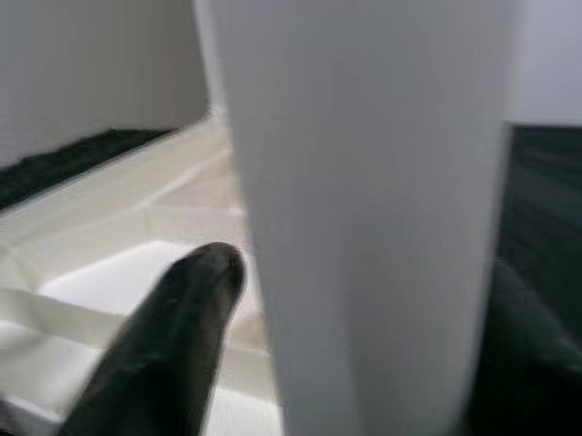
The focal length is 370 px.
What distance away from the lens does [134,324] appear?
0.063m

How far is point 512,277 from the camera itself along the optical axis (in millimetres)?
67

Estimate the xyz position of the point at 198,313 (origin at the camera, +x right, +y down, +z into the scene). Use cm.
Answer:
(-1.7, 1.9, 6.7)

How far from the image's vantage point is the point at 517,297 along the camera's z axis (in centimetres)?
6.2

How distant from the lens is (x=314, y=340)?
0.199ft

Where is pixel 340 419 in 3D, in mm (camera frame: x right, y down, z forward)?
(8, 35, 63)

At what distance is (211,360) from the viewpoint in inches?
2.69

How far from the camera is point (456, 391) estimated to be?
0.060m

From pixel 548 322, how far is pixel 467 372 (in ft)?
0.051

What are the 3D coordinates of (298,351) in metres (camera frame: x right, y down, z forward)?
(0.001, 0.024, 0.063)

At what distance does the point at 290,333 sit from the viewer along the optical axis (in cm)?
6.2

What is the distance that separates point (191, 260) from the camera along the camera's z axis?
0.267 ft

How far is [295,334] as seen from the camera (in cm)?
6.2
